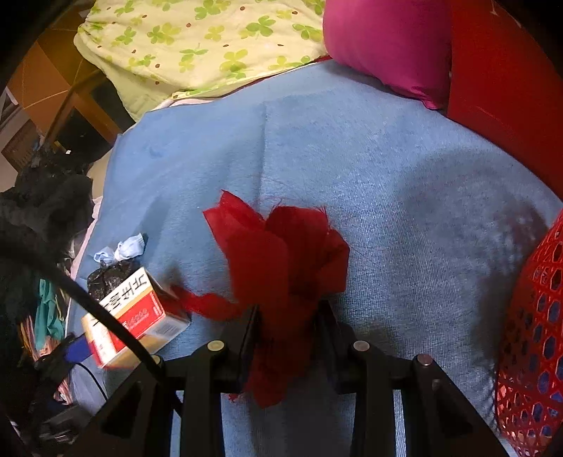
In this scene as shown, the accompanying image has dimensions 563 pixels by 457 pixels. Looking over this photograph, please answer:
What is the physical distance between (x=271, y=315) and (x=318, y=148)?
165 mm

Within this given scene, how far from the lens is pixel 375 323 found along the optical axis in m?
0.112

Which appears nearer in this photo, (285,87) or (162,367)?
(162,367)

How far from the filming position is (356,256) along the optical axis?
0.135 m

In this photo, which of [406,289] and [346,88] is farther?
[346,88]

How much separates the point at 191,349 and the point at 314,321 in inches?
4.20

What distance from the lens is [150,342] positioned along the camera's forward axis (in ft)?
0.412

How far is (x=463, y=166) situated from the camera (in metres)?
0.132

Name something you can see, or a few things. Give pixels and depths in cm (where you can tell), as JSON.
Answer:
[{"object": "frayed red cloth scrap", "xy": [282, 253], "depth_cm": 9.6}, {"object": "red mesh basket", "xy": [531, 334]}, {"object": "blue blanket", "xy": [387, 158], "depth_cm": 16.1}]

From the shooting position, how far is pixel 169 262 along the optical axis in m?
0.203

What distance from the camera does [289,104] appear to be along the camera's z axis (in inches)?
10.74

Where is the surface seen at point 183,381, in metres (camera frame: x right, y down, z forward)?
(-0.038, 0.050, 0.063)

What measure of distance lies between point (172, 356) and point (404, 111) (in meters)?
0.343

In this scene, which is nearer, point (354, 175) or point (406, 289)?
point (406, 289)

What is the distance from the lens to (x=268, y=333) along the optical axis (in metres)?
0.103

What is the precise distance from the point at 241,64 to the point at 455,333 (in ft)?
2.435

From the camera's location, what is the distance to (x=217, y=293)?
16.0 cm

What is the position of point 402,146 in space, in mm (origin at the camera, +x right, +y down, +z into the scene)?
(108, -94, 163)
